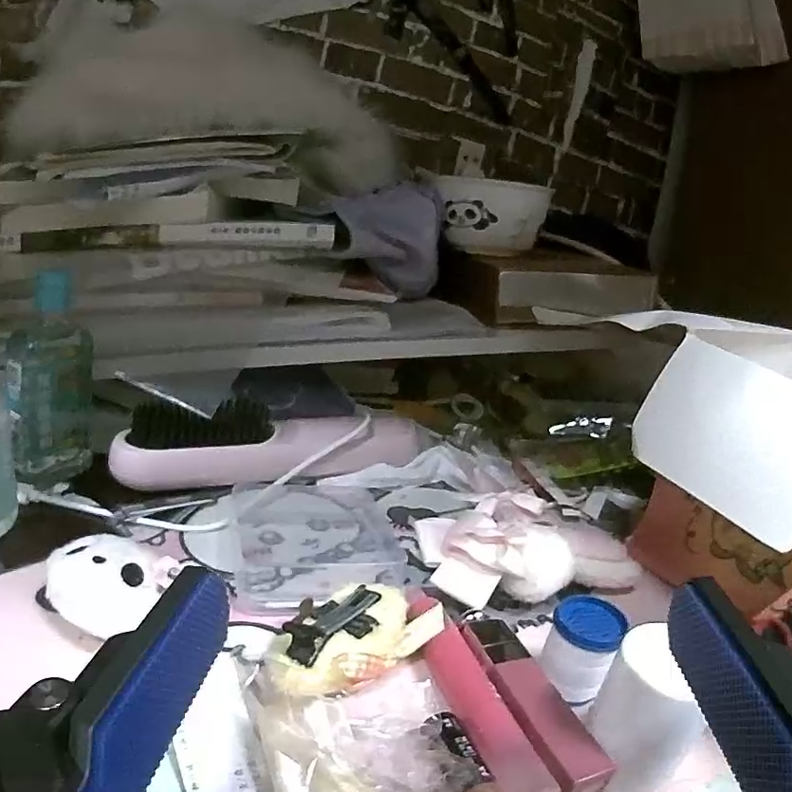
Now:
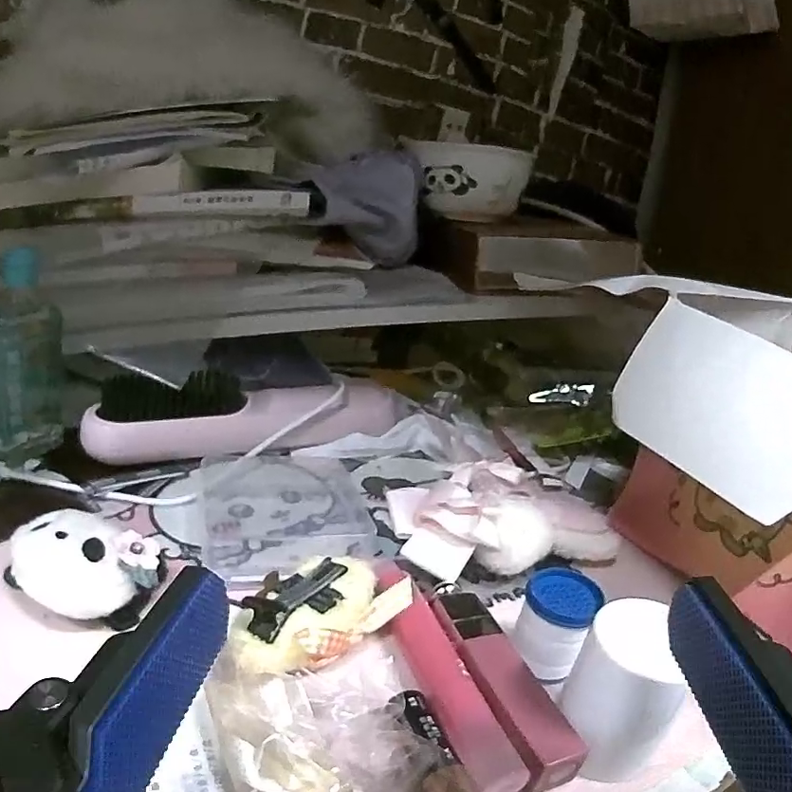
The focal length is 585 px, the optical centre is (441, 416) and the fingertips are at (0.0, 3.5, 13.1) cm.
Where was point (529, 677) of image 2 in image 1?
[558, 699]
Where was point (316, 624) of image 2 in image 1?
[353, 649]
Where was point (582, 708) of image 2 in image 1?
[609, 727]
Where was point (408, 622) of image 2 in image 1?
[440, 647]
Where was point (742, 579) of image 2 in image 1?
[756, 604]
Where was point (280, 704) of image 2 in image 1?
[322, 725]
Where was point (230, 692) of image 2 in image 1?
[274, 714]
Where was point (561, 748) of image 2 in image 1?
[590, 766]
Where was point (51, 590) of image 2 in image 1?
[87, 612]
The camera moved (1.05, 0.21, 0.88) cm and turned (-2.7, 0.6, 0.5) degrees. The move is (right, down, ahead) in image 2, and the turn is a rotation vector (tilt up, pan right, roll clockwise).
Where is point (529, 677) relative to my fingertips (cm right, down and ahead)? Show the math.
Match in image 1: (558, 699)
Lens distortion: too large to triangulate
Depth ≈ 18.1 cm
Right of the camera ≈ 3.0 cm
Down from the camera ≈ 8.8 cm
From the fingertips = (right, down, depth) - fingertips = (3.0, 8.8, 18.1) - (0.0, 3.5, 13.1) = (3.0, 5.3, 5.0) cm
If I closed now, would that point be between the fingertips? no
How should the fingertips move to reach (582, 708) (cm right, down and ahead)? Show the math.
Match in image 1: (609, 727)
Lens distortion: too large to triangulate
Depth ≈ 15.9 cm
Right of the camera ≈ 4.3 cm
Down from the camera ≈ 8.9 cm
From the fingertips = (right, down, depth) - fingertips = (4.3, 8.9, 15.9) - (0.0, 3.5, 13.1) = (4.3, 5.4, 2.8) cm
If I closed now, would that point be between the fingertips? no
